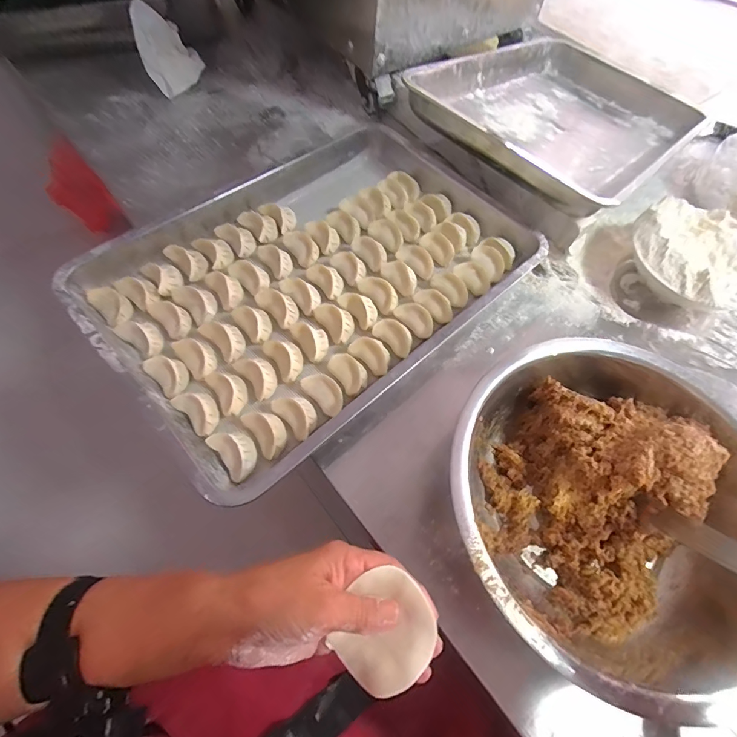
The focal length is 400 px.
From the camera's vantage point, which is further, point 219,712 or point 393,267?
point 393,267

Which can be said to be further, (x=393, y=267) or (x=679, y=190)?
(x=679, y=190)

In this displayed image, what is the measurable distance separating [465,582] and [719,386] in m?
0.378

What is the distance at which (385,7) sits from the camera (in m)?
0.554

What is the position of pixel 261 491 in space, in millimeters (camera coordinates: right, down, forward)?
(-89, 102, 334)

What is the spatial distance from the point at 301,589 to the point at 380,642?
74mm

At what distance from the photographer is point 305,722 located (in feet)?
1.015

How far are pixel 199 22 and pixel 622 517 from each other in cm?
108.2

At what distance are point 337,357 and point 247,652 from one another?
0.266 metres

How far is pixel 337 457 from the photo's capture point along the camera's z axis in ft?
1.474

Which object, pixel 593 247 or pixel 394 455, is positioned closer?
pixel 394 455

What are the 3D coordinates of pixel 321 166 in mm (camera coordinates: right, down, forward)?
(-70, -296, 586)

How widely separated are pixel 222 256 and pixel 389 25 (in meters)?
0.427

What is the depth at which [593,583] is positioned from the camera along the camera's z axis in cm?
34.1

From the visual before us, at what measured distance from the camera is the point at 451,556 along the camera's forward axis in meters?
0.363

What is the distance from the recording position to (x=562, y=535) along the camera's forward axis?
36.3 centimetres

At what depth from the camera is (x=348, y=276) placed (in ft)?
1.642

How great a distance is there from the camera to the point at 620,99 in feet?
2.507

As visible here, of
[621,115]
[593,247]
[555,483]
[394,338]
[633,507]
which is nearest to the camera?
[633,507]

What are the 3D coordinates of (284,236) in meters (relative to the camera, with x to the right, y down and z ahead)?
(-0.110, -0.172, 0.521)

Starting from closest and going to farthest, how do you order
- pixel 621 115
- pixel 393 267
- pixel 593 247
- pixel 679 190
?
pixel 393 267, pixel 593 247, pixel 679 190, pixel 621 115

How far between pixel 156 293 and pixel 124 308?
38mm

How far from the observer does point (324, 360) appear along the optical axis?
0.446m
